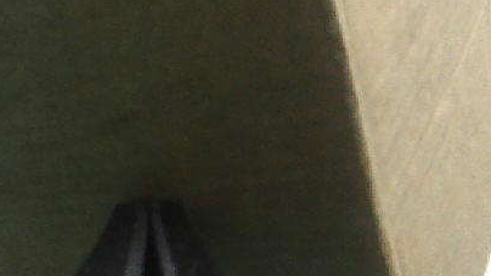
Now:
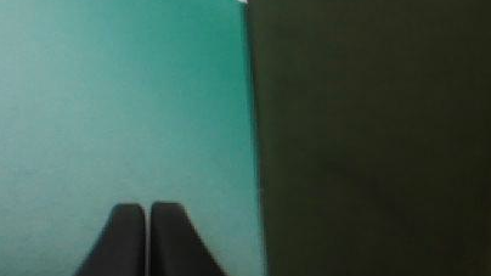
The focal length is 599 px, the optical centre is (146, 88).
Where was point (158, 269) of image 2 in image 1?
on the gripper
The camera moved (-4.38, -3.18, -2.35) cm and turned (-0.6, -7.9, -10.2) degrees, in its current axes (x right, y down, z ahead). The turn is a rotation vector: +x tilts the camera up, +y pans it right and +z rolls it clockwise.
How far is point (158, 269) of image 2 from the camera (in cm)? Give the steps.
Match in image 1: it moves with the camera, so can't triangulate
Depth ≈ 9.6 cm
